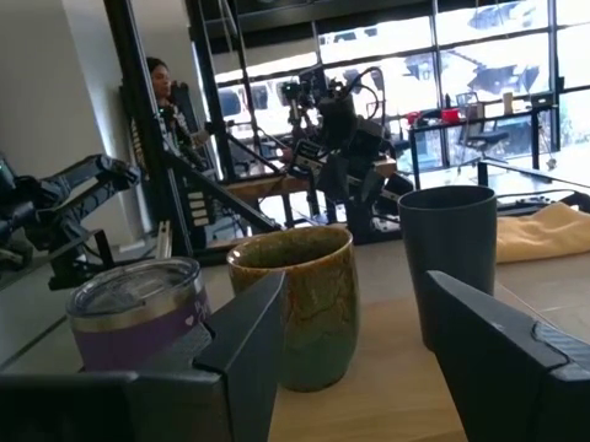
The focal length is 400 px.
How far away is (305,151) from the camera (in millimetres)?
603

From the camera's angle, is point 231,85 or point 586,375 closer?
point 586,375

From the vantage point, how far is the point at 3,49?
4128 mm

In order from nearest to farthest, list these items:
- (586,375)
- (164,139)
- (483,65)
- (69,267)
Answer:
(586,375) < (164,139) < (69,267) < (483,65)

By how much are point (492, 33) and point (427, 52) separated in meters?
0.782

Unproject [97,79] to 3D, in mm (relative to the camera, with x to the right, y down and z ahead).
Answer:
(-2053, -1486, 4340)

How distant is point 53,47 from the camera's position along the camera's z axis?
13.472 ft

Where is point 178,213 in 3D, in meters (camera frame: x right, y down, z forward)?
(-0.221, -0.016, 0.790)

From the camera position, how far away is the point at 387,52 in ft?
15.935

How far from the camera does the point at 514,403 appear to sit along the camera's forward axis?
6.4 centimetres

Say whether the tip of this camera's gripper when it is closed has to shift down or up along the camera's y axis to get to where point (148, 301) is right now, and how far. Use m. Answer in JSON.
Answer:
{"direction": "down", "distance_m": 0.037}

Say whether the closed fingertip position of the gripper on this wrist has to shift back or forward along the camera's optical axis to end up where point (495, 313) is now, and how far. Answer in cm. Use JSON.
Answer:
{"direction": "back", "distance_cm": 3.2}

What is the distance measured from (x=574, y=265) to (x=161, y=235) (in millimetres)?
687

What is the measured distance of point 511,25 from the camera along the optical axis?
4.495 m

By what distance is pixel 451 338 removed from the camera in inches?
3.41

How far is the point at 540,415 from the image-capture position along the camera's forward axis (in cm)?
5.8

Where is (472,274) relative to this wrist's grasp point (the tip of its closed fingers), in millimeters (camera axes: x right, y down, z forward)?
(114, 22, 184)

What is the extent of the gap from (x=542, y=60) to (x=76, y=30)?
5069 mm

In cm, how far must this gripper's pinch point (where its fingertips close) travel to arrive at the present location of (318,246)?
22.5

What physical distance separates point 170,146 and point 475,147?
15.581ft

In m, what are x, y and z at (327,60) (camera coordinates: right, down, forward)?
(0.414, -2.014, 5.003)

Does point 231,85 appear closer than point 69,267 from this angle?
No

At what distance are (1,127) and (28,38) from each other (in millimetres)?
928

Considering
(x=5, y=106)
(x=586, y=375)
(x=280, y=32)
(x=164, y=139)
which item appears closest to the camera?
(x=586, y=375)

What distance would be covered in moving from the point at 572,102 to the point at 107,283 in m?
5.319

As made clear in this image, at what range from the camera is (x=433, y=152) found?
484.5cm
